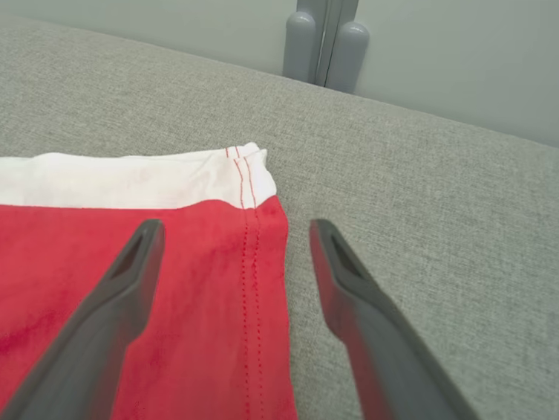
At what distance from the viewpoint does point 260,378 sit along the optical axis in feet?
0.420

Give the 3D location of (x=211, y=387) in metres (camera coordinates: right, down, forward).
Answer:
(-0.022, 0.059, 0.122)

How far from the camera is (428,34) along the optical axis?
44.6 cm

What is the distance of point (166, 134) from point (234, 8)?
0.371 m

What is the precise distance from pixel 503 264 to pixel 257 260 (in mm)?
113

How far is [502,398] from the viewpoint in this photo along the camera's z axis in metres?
0.150

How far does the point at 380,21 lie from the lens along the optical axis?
0.451 metres

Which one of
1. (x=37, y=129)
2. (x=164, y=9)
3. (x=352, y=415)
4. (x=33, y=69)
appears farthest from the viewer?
(x=164, y=9)

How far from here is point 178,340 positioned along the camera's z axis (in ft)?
0.420

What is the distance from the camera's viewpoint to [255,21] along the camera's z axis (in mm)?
500

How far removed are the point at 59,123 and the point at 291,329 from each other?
17.4 cm

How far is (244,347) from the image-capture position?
132 mm

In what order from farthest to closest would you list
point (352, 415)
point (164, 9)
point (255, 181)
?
point (164, 9), point (255, 181), point (352, 415)

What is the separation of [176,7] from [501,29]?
41.4cm

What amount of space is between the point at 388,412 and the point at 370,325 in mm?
17

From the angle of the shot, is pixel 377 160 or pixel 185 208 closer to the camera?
pixel 185 208

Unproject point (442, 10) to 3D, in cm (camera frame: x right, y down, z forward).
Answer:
(17.6, -21.7, 41.8)

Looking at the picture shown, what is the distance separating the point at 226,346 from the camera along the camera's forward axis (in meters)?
0.130

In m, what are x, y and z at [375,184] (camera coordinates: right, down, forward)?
(0.048, -0.013, 0.198)

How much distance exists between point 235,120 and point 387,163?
0.289ft

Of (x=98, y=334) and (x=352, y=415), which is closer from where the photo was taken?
(x=98, y=334)

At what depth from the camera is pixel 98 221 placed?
14.9cm

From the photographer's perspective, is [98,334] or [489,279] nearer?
[98,334]
